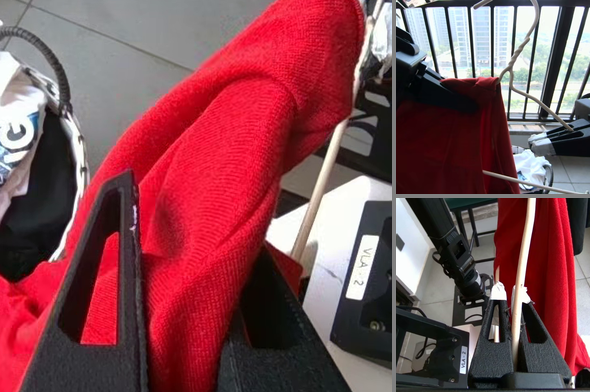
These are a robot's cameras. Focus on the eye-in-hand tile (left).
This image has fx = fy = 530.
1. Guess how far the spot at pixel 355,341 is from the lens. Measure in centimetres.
I'd say 32.7 cm.
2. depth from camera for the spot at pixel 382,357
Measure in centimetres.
It's 32.2 cm away.
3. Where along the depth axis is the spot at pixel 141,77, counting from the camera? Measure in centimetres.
That's 114.2 cm.
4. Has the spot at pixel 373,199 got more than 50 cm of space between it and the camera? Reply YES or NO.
NO
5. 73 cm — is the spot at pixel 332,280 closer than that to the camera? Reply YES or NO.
YES
